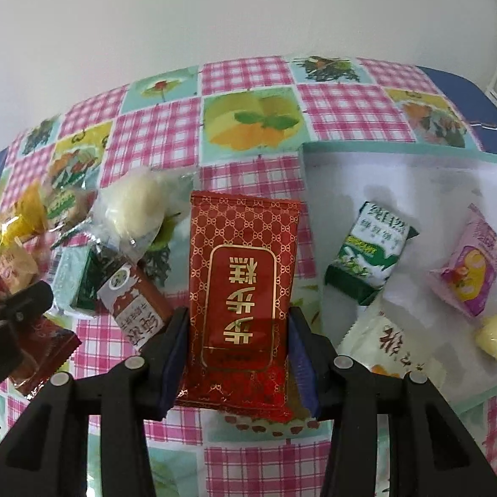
Would a ruler show the patterned red packet at [243, 239] as wider than 1.1 inches? (yes/no) yes
Which one's nearer, the patterned red packet at [243, 239] or the white foam tray at [429, 184]? Answer in a sentence. Between the patterned red packet at [243, 239] and the white foam tray at [429, 184], the one more in the foreground is the patterned red packet.
